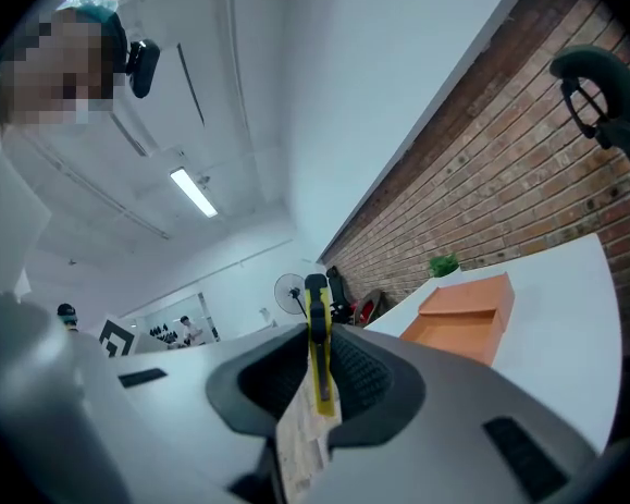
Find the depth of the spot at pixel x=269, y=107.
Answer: About 160.1 cm.
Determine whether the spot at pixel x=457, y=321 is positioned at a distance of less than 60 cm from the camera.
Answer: Yep.
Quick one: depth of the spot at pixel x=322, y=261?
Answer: About 342.2 cm.
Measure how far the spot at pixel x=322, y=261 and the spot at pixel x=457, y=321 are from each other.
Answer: About 309.1 cm.
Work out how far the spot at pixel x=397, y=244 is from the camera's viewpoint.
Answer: About 119.9 cm.
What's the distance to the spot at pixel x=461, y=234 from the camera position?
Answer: About 68.3 cm.
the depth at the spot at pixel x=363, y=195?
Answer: About 111.9 cm.
